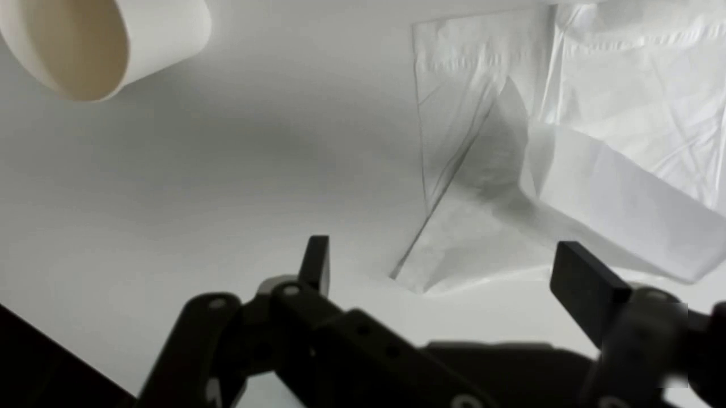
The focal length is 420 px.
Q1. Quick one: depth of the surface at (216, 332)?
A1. 10 cm

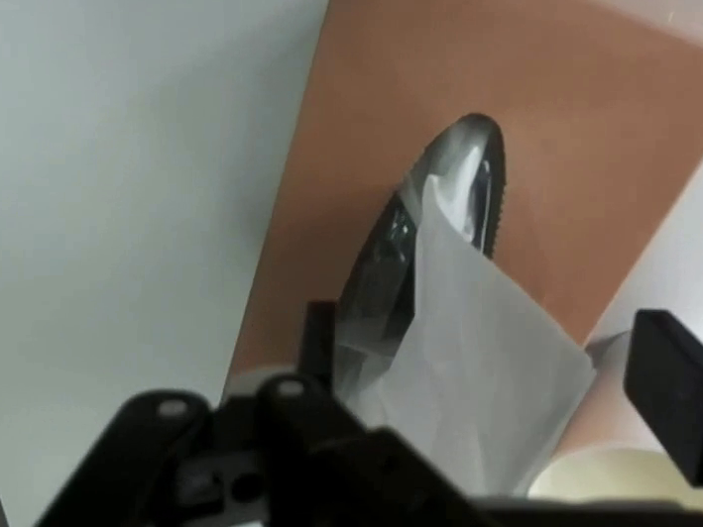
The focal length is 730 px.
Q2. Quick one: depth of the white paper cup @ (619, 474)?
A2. 33 cm

